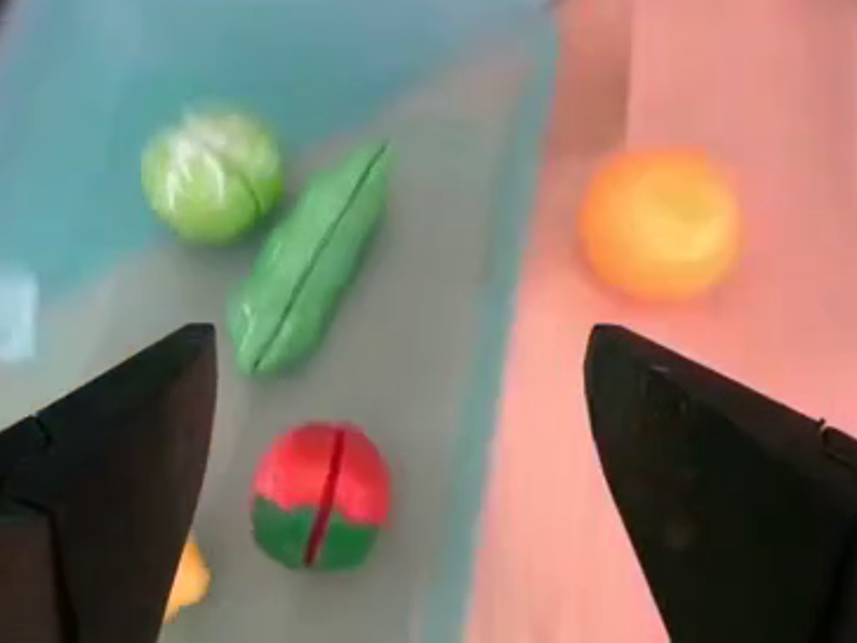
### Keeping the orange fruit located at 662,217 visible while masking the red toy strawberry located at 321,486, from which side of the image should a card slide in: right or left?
Left.

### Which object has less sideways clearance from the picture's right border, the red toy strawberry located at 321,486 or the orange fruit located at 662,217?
The orange fruit.

